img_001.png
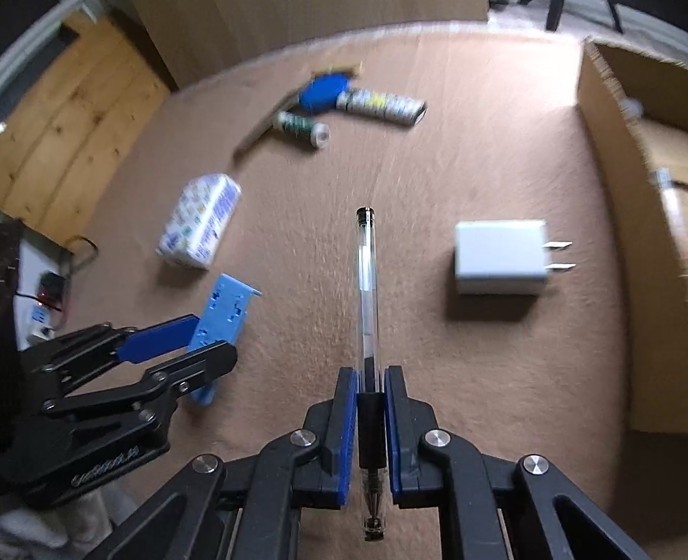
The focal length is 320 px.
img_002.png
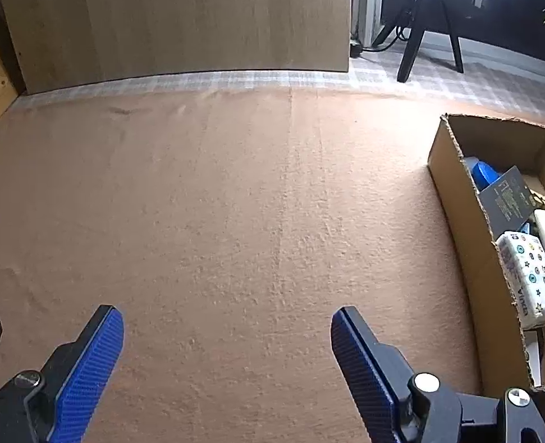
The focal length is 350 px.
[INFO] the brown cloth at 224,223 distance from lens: 12.2 inches.
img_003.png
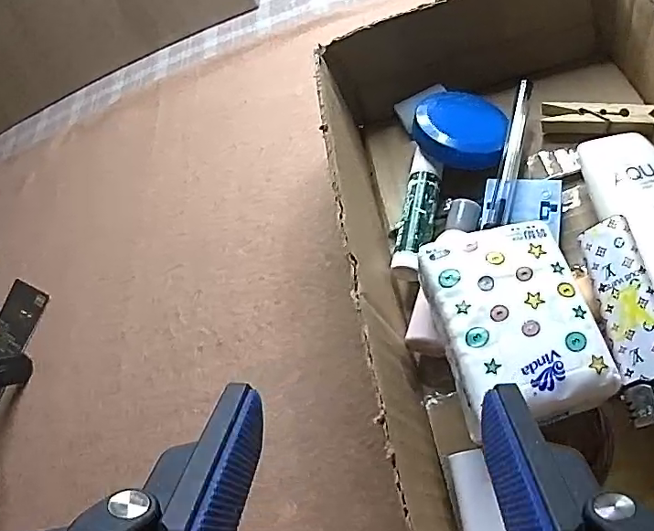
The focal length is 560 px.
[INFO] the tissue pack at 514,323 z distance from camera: 7.4 inches.
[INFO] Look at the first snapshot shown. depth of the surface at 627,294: 5.0 inches.
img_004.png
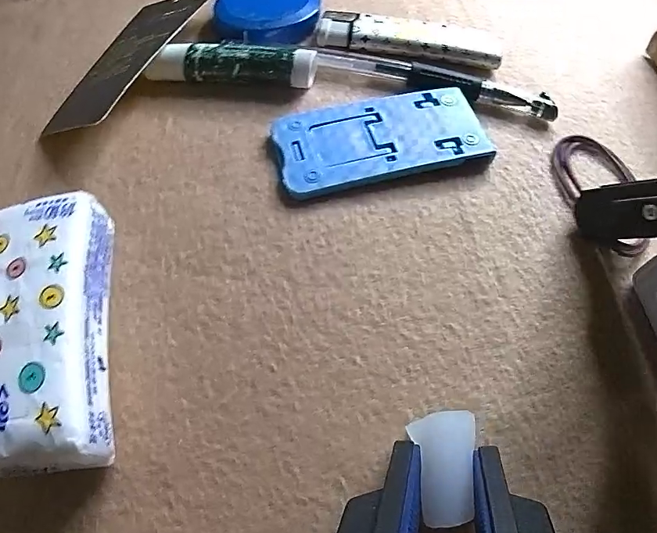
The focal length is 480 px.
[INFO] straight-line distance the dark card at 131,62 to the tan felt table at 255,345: 5.1 inches.
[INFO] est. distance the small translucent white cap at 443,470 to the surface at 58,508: 4.5 inches.
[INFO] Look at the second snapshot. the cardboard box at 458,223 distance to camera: 11.1 inches.
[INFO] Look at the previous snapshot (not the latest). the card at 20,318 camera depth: 14.4 inches.
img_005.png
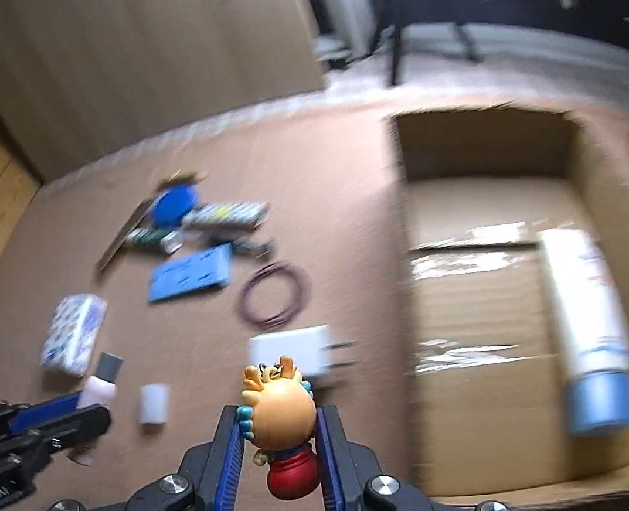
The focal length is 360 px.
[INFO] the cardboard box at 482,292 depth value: 9.0 inches.
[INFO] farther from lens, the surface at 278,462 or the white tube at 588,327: The white tube at 588,327.
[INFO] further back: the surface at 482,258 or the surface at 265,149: The surface at 265,149.
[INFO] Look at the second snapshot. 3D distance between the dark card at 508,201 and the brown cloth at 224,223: 10.9 inches.
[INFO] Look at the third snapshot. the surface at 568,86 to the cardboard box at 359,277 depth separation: 3.1 inches.
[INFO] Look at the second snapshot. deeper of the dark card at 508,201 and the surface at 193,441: The dark card at 508,201.
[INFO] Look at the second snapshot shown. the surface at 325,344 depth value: 9.6 inches.
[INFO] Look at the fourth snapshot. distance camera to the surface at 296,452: 4.9 inches.
